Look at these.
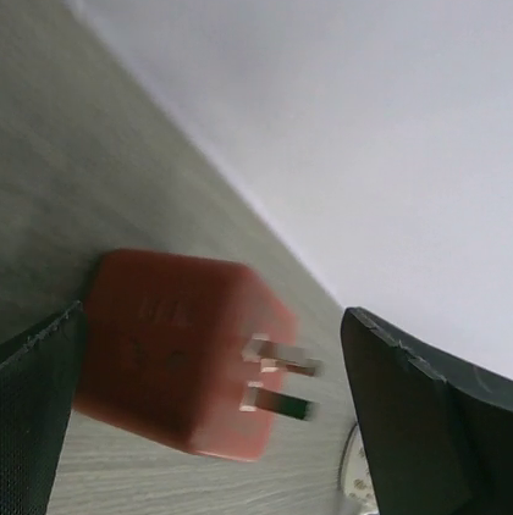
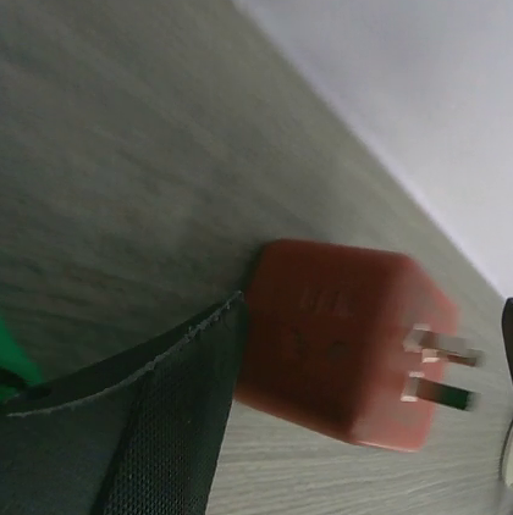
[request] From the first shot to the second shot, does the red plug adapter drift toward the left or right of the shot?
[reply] right
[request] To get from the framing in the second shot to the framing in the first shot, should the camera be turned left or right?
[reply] right
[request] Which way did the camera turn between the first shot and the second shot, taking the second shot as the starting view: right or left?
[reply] right
